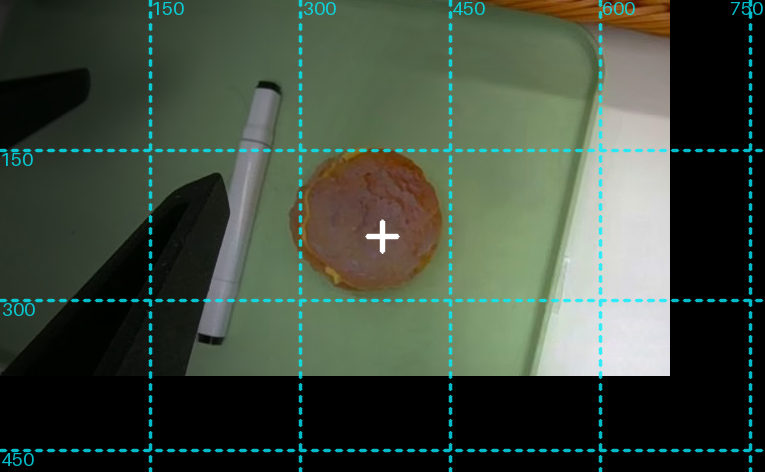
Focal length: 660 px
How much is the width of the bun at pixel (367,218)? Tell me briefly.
Best guess: 0.072 m.

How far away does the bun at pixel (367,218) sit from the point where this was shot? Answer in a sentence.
The bun at pixel (367,218) sits about 0.311 m away.

